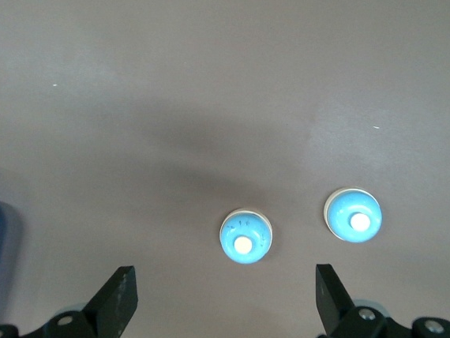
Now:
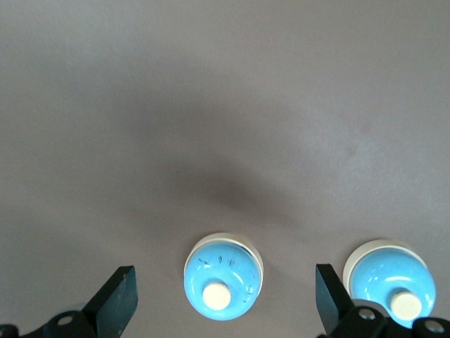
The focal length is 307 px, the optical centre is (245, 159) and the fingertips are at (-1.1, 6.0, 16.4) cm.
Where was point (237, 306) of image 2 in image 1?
[257, 249]
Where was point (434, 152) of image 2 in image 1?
[360, 122]
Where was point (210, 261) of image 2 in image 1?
[234, 225]
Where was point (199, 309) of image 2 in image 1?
[233, 257]
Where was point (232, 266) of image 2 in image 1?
[248, 225]
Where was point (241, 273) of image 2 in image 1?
[255, 228]
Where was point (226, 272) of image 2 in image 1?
[246, 229]
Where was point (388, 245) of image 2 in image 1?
[346, 190]
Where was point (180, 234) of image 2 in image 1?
[212, 217]
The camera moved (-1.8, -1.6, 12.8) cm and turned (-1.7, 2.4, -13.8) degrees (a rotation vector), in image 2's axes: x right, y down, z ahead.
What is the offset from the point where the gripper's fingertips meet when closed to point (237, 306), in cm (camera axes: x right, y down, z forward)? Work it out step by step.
In image 1: (257, 249)
Lens distortion: small
Without the rotation = (257, 249) rotated by (1.7, -2.4, 13.8) degrees = (224, 238)
Parallax in y = 238 - 306 = -68 px
Pixels from centre = 238 - 159 = 79 px
Depth = (focal length · move down - pixels from centre · move ahead) / parallax = (307 · (-1.6) - 79 · 12.8) / (-68) = (-491.2 - 1011.2) / (-68) = -1502.4 / (-68) = 22.1 cm
Right of the camera = (x - centre x) · depth / focal length = (237 - 245) · 22.1 / 307 = -0.6 cm
Down from the camera = (y - centre y) · depth / focal length = (306 - 159) · 22.1 / 307 = 10.6 cm
Offset = (right, down, depth) - fingertips = (-0.6, 10.6, 22.1) - (-1.1, 6.0, 16.4) = (0.5, 4.6, 5.7) cm
If I closed now, would that point be between the fingertips? no
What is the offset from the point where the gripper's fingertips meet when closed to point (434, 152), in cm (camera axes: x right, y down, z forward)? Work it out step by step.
In image 1: (360, 122)
Lens distortion: small
Without the rotation = (360, 122) rotated by (1.7, -2.4, 13.8) degrees = (352, 140)
Parallax in x = 352 - 434 = -82 px
Pixels from centre = 352 - 245 = 107 px
Depth = (focal length · move right - pixels from centre · move ahead) / parallax = (307 · (-1.8) - 107 · 12.8) / (-82) = (-552.6 - 1369.6) / (-82) = -1922.2 / (-82) = 23.4 cm
Right of the camera ≈ 14.6 cm
Down from the camera ≈ -0.6 cm
Offset = (right, down, depth) - fingertips = (14.6, -0.6, 23.4) - (-1.1, 6.0, 16.4) = (15.7, -6.6, 7.0) cm
If I closed now, would that point be between the fingertips? no
